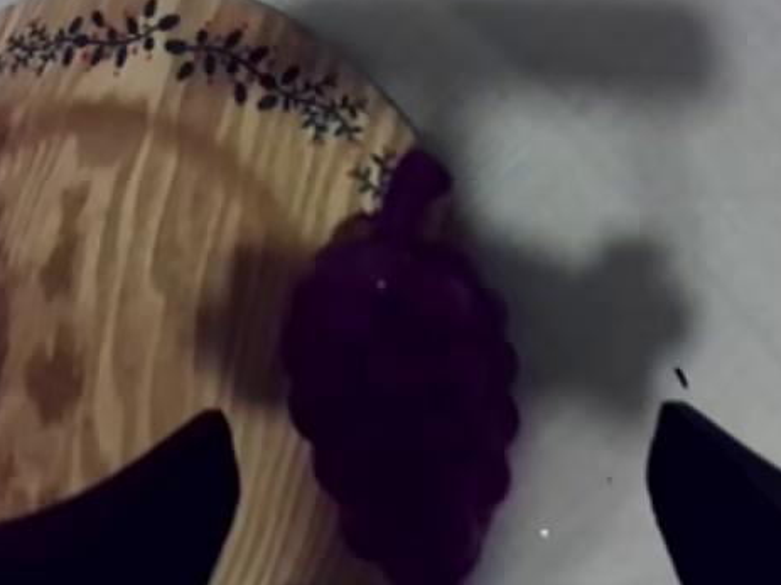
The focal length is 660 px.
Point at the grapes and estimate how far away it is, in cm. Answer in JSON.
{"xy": [405, 386], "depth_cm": 15.1}
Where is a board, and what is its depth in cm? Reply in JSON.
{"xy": [70, 233], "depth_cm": 20.2}
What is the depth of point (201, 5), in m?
0.191
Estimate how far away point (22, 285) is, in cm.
20.3
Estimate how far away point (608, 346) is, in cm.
21.2
